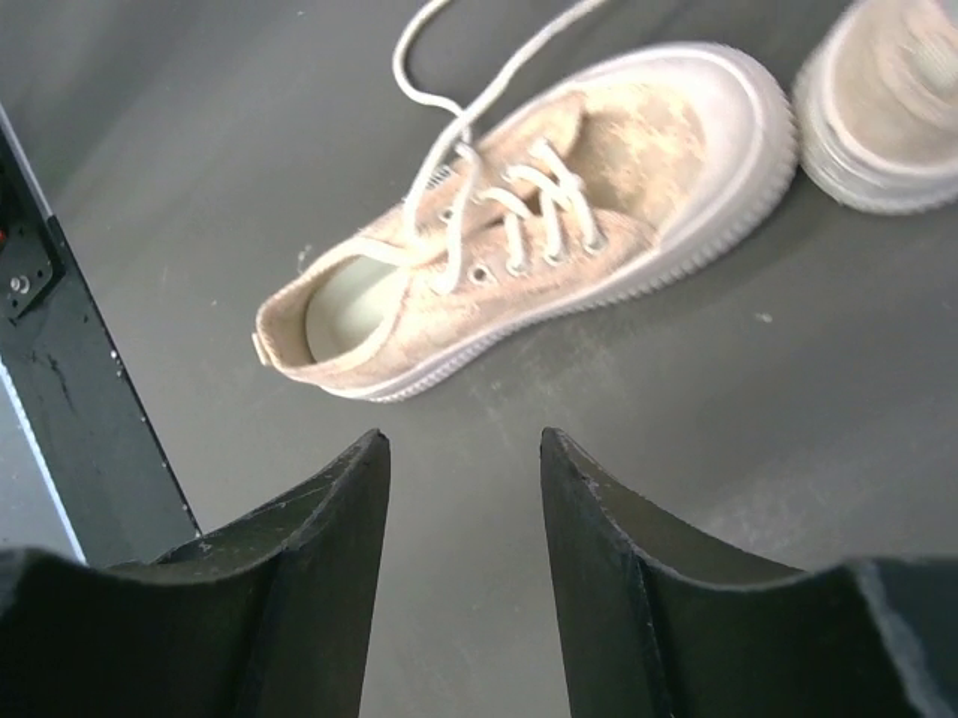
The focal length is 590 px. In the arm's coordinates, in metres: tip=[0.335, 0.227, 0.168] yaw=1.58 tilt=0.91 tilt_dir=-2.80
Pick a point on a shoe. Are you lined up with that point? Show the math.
Shoe: at (630, 175)
Spot straight below the gripper: (588, 396)
Gap right in the image ≈ 0.024 m
Gap up in the image ≈ 0.097 m
Image right, in the arm's axes = (cos(yaw), sin(yaw)) = (cos(1.58), sin(1.58)) = (-0.009, 1.000)
Image up, in the arm's axes = (-sin(yaw), cos(yaw)) = (-1.000, -0.009)
Move = gap right × image right + gap up × image up = 0.024 × (-0.009, 1.000) + 0.097 × (-1.000, -0.009) = (-0.097, 0.023) m
New position = tip + move = (0.335, 0.227) + (-0.097, 0.023) = (0.238, 0.250) m
Distance to move = √((-0.097)² + 0.023²) = 0.100 m
Lined up (within 0.02 m)? 0.100 ≥ 0.02, so no
